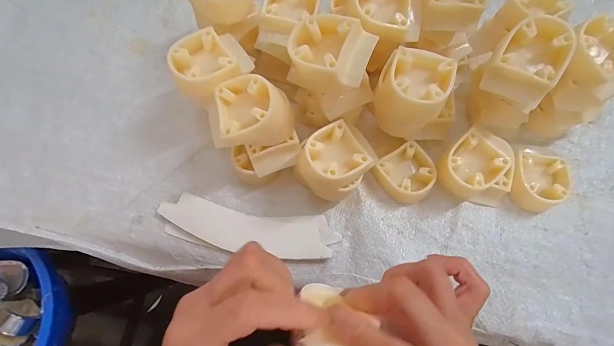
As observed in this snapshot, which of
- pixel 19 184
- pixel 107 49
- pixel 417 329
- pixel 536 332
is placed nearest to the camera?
pixel 417 329

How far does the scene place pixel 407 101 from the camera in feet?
0.748

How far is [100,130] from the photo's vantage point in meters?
0.315

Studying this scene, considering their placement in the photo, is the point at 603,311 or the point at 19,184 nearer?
the point at 603,311

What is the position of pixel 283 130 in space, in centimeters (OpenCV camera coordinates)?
(-2.0, -3.6, 26.3)

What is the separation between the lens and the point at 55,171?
0.994 feet

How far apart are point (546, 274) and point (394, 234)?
0.135 metres

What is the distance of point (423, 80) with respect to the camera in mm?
240

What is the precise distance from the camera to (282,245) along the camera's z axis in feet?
0.908

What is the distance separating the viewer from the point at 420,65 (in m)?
0.237

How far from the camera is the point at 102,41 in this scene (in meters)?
0.349

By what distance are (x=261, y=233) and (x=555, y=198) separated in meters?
0.263

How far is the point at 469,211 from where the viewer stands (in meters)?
0.293

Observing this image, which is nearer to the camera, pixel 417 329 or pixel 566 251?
pixel 417 329

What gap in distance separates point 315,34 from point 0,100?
33.6cm

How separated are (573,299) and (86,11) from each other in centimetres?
56.7

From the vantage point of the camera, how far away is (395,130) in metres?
0.279

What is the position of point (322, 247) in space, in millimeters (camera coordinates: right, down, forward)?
(13, 65, 275)

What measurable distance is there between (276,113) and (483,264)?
8.71 inches

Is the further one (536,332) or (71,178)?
(71,178)

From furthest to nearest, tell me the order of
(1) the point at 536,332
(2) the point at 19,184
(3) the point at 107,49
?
(3) the point at 107,49
(2) the point at 19,184
(1) the point at 536,332

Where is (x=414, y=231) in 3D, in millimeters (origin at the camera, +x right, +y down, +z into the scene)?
(99, 53, 288)

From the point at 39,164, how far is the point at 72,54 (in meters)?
0.124
